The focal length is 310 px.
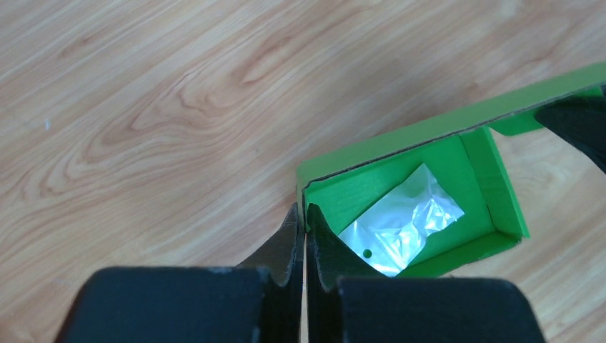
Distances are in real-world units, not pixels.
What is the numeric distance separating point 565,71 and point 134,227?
1.100 feet

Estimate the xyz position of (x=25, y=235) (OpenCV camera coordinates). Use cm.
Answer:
(-19.7, 4.3, 21.3)

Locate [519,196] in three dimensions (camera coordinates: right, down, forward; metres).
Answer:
(0.157, 0.017, 0.228)

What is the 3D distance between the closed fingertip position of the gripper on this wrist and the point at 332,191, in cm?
6.4

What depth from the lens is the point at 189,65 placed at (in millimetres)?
217

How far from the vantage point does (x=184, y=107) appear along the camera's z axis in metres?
0.217

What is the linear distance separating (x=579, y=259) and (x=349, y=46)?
0.236 meters

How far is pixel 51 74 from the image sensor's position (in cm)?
21.2

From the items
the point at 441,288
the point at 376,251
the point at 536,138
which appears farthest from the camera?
the point at 536,138

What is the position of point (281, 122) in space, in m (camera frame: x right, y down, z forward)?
(-0.019, -0.037, 0.220)

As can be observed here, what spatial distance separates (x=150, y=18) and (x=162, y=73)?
0.040 metres

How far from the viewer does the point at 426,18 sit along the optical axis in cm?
22.4

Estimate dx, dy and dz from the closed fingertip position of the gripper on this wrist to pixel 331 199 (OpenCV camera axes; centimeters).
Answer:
(1.7, 0.0, 6.1)

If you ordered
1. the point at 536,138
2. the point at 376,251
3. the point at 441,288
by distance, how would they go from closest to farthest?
the point at 441,288 < the point at 376,251 < the point at 536,138

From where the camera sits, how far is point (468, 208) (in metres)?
0.219

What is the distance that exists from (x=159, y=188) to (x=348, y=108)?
14.5 cm

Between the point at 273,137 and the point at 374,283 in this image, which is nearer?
the point at 374,283

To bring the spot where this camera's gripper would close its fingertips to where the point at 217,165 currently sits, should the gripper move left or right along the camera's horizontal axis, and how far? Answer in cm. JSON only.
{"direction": "left", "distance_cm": 6.3}

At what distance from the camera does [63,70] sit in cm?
21.3

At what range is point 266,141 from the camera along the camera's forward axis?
0.720 ft

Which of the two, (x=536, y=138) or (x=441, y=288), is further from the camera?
(x=536, y=138)

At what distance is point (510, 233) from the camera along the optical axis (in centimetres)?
21.2

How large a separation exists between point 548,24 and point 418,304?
0.287 meters

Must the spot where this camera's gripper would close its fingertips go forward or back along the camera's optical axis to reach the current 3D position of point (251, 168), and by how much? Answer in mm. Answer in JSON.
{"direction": "forward", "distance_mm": 70}

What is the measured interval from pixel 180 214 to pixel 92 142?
0.259 ft

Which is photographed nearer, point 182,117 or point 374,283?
point 374,283

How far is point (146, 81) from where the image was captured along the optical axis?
21.5cm
